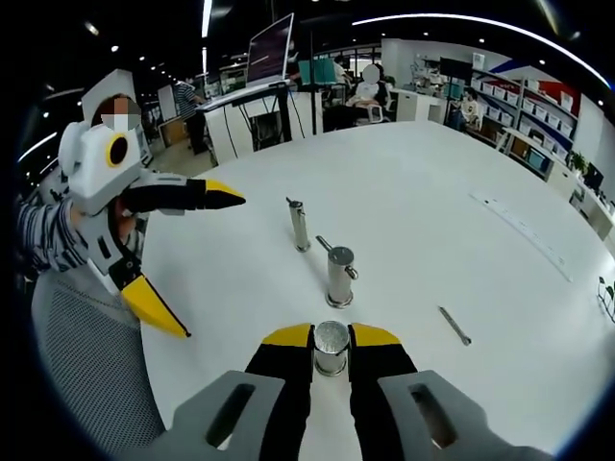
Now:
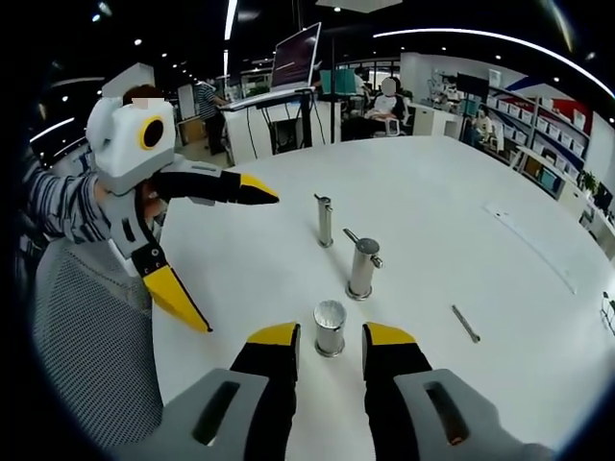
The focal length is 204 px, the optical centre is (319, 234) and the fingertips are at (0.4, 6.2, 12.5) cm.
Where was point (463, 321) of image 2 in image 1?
[452, 323]
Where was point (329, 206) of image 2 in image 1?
[301, 211]
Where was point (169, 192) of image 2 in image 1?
[140, 207]
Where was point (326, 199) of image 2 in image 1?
[297, 203]
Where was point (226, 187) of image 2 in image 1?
[193, 195]
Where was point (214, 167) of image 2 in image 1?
[179, 177]
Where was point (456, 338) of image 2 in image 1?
[446, 340]
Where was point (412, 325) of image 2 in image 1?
[397, 327]
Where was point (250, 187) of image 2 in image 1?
[216, 192]
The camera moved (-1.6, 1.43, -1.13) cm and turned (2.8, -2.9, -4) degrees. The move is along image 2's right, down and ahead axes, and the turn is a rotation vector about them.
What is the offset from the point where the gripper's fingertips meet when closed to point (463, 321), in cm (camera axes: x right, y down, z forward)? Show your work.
Match in image 1: (452, 323)
Lens distortion: large, but it mostly cancels out here
Without the rotation = (452, 323) rotated by (-2.8, 2.9, 4) degrees = (463, 349)
Parallax in y = 349 − 321 = 28 px
Pixels from centre = 349 − 234 = 115 px
Depth = (focal length × move down − pixels from centre × move ahead) / parallax = (204 × 1.43 − 115 × (-1.13)) / 28 = (291.72 − (-129.95)) / 28 = 421.67 / 28 = 15.1 cm
Right of the camera ≈ 14.4 cm
Down from the camera ≈ 8.6 cm
Offset = (right, down, depth) − fingertips = (14.4, 8.6, 15.1) − (0.4, 6.2, 12.5) = (14.0, 2.4, 2.6) cm
Between the fingers? no
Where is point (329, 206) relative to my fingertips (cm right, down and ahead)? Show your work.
Match in image 1: (301, 211)
Lens distortion: small
Without the rotation = (301, 211) rotated by (-2.8, 2.9, 4) degrees = (313, 220)
Parallax in x = 313 − 329 = -16 px
Pixels from centre = 313 − 319 = -6 px
Depth = (focal length × move right − pixels from centre × move ahead) / parallax = (204 × (-1.6) − (-6) × (-1.13)) / (-16) = (-326.4 − 6.78) / (-16) = -333.18 / (-16) = 20.8 cm
Right of the camera = (x − centre x) × depth / focal length = (329 − 319) × 20.8 / 204 = 1.0 cm
Down from the camera = (y − centre y) × depth / focal length = (206 − 234) × 20.8 / 204 = -2.9 cm
Offset = (right, down, depth) − fingertips = (1.0, -2.9, 20.8) − (0.4, 6.2, 12.5) = (0.6, -9.1, 8.3) cm
Between the fingers? no
